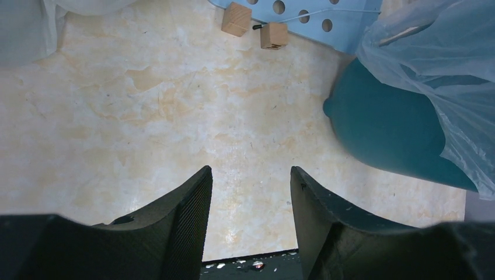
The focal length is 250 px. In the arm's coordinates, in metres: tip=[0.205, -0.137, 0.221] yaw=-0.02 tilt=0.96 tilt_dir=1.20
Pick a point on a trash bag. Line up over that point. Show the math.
Trash bag: pixel (31, 17)
Going straight down, the gripper lands at: (183, 155)
Error right in the picture ≈ -0.142 m
Error up in the picture ≈ 0.124 m
Picture right, in the arm's axes = (cos(yaw), sin(yaw)) = (cos(-0.02), sin(-0.02)) = (1.000, -0.020)
Picture up, in the arm's axes = (-sin(yaw), cos(yaw)) = (0.020, 1.000)
Move = error right × picture right + error up × picture up = -0.142 × (1.000, -0.020) + 0.124 × (0.020, 1.000) = (-0.140, 0.127) m
Goal = tip + move = (0.205, -0.137) + (-0.140, 0.127) = (0.065, -0.010) m
Length of the move = √((-0.140)² + 0.127²) = 0.189 m
Lined up before moving (within 0.02 m)? 0.189 ≥ 0.02, so no
